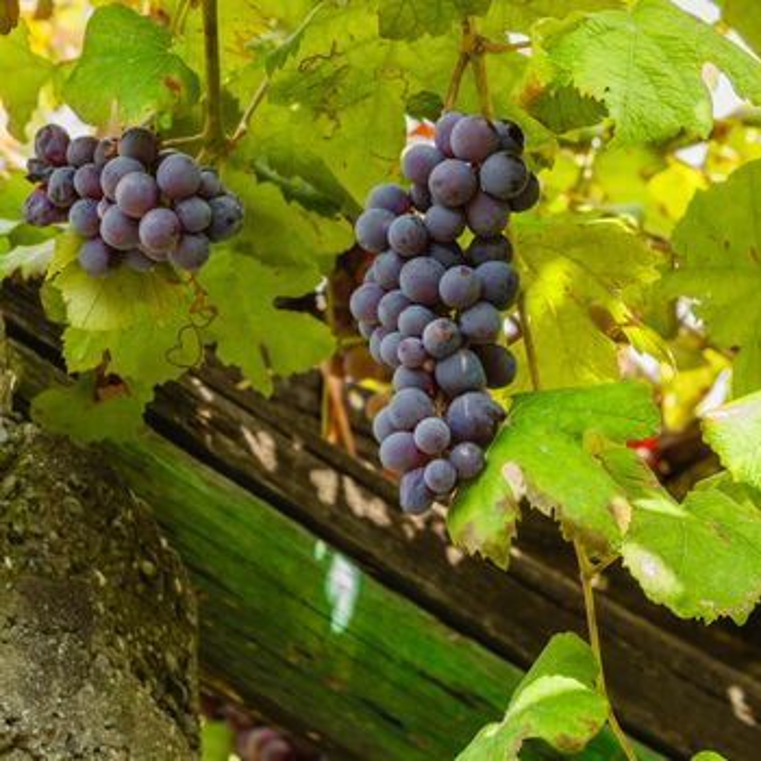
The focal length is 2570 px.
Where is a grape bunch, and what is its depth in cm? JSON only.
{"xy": [442, 298], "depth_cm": 102.6}
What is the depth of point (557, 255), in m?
1.20
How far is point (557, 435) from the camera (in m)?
1.02
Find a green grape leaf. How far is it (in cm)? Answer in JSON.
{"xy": [751, 268], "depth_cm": 132.7}
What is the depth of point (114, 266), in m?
1.10
